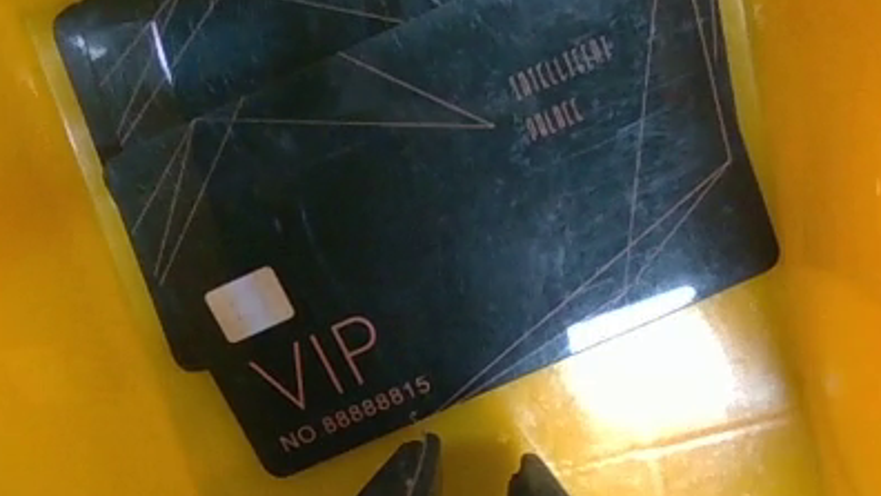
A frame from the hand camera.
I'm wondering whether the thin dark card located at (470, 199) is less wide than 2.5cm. no
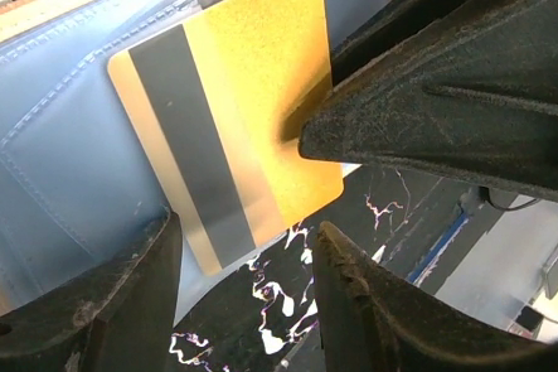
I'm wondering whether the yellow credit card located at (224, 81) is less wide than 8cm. yes
